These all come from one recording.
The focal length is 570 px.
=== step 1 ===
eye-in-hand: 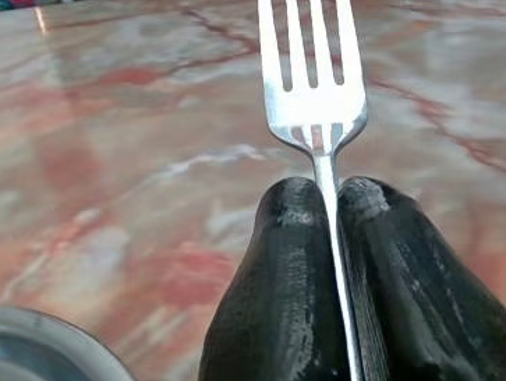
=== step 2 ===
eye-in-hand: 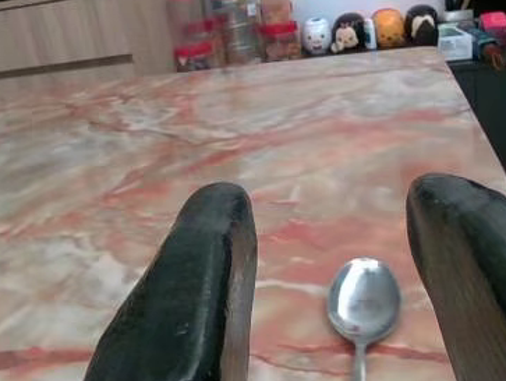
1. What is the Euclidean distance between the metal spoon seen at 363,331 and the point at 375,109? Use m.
0.409
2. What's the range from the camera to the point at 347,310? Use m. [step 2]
0.312
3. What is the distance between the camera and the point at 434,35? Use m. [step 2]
1.378
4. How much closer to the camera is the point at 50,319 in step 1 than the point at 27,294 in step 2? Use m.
0.230
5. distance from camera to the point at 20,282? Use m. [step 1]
0.272
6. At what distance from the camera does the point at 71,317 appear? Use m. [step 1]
0.247
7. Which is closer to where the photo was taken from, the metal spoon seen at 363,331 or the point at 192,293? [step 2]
point at 192,293
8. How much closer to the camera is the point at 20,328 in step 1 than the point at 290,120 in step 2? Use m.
0.495
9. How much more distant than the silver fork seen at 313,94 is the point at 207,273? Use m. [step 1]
0.130
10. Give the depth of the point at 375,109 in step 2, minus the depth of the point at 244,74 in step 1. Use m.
0.202
